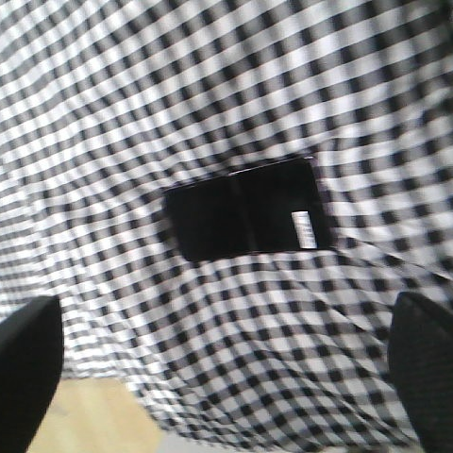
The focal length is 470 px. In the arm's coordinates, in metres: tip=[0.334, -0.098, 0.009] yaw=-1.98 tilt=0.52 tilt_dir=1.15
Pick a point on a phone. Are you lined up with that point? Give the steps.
Phone: pixel (247, 222)
Where the gripper would land: (402, 153)
Offset right in the picture ≈ -0.118 m
Offset up in the picture ≈ -0.080 m
Picture right, in the arm's axes = (cos(yaw), sin(yaw)) = (cos(-1.98), sin(-1.98)) = (-0.398, -0.917)
Picture up, in the arm's axes = (-sin(yaw), cos(yaw)) = (0.917, -0.398)
Move = offset right · picture right + offset up · picture up = -0.118 · (-0.398, -0.917) + (-0.080) · (0.917, -0.398) = (-0.026, 0.140) m
New position = tip + move = (0.334, -0.098) + (-0.026, 0.140) = (0.308, 0.042) m
Length of the move = √((-0.026)² + 0.140²) = 0.142 m
Lined up (within 0.02 m)? 0.142 ≥ 0.02, so no
